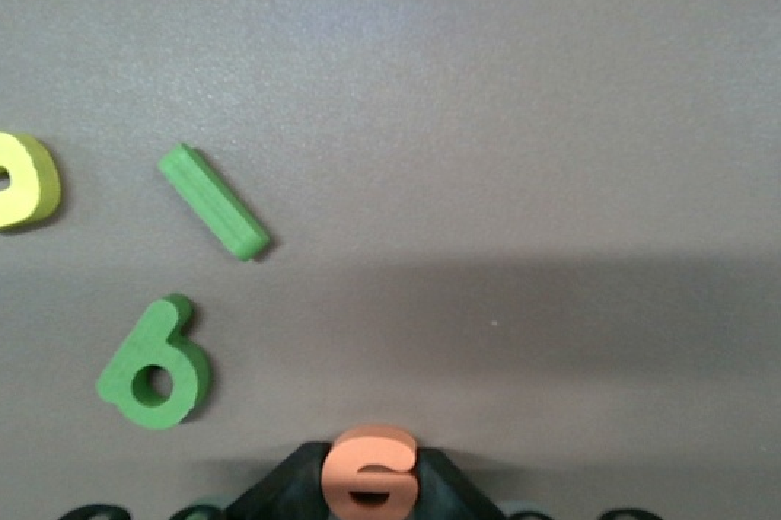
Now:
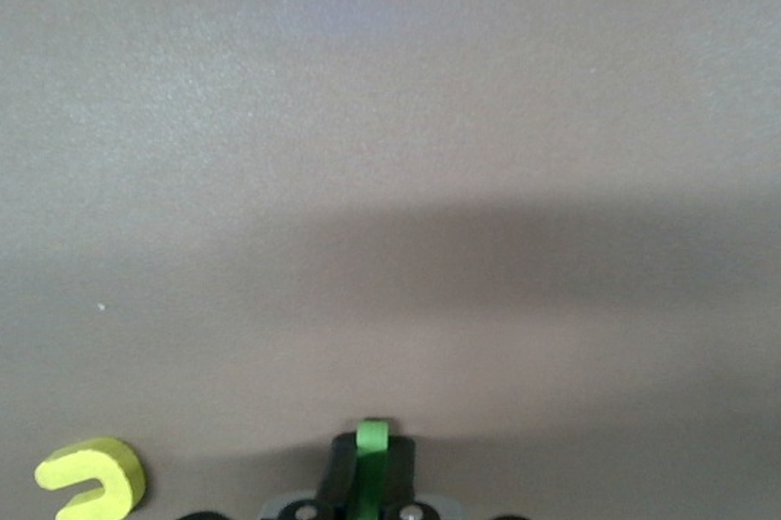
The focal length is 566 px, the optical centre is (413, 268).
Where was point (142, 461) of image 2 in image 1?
[58, 164]
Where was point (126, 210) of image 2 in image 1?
out of view
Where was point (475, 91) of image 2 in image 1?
out of view
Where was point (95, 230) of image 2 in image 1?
out of view
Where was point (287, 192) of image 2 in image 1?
out of view
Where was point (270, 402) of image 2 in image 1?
[201, 100]
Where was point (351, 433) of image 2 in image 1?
on the gripper
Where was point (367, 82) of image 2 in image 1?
out of view
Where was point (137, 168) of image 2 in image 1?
out of view
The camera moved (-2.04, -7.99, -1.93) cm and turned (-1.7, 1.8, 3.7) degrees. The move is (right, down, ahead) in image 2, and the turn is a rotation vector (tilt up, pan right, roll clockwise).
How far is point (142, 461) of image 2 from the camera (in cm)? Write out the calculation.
Same point in image 1: (58, 164)
Lens distortion: small
Without the rotation = (58, 164) rotated by (1.7, -1.8, -3.7) degrees = (24, 169)
Disparity in y = 169 - 461 = -292 px
Pixels from centre = 169 - 268 = -99 px
Depth = (focal length * move down - pixels from centre * move ahead) / disparity = (566 * (-7.99) - (-99) * (-1.93)) / (-292) = (-4522.34 - 191.07) / (-292) = -4713.41 / (-292) = 16.1 cm
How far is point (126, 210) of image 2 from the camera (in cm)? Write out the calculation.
Same point in image 1: out of view, so can't triangulate
Estimated depth ≈ 14.9 cm
